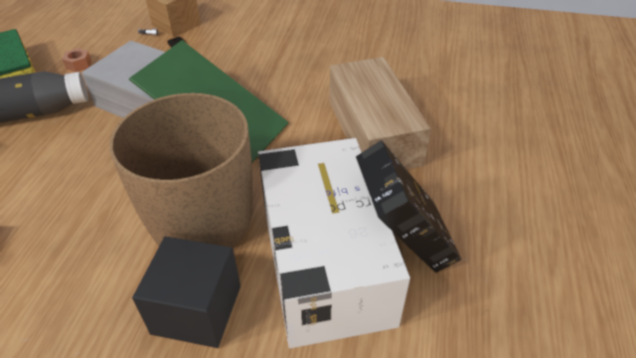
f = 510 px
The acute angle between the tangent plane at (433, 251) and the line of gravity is 0°.
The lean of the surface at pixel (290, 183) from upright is 90°.
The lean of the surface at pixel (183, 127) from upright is 2°.
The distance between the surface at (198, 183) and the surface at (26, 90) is 0.273 meters.
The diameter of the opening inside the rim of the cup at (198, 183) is 0.091 meters.
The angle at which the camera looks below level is 46°.
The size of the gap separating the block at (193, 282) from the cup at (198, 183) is 0.010 meters.
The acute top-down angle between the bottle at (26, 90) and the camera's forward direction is 73°.
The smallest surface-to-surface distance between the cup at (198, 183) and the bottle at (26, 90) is 0.155 meters.
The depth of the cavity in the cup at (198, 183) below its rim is 0.088 meters.
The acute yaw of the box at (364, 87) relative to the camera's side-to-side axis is 74°.
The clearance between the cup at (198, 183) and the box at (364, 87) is 0.101 meters.
